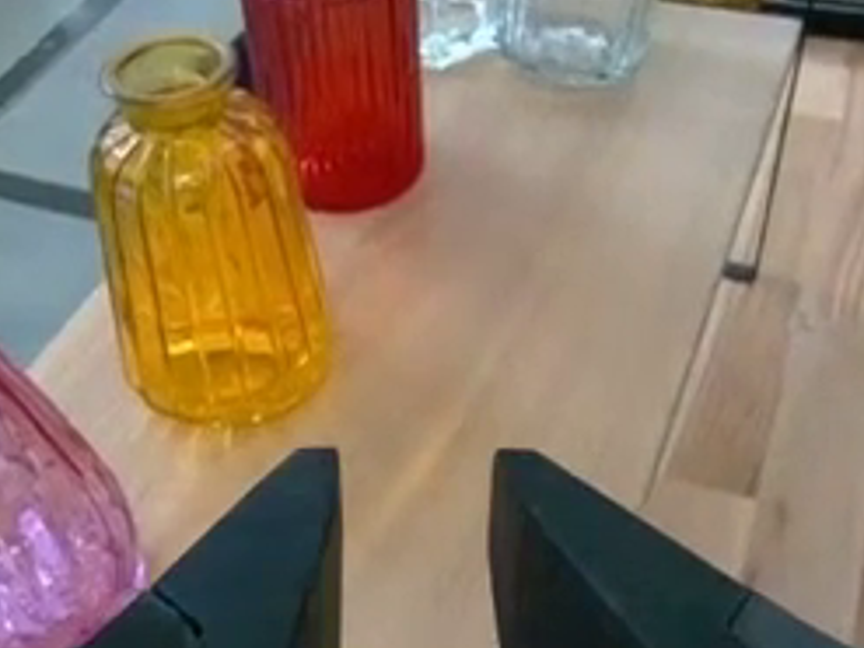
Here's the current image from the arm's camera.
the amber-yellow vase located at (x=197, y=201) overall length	113 mm.
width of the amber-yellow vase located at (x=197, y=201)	57 mm.
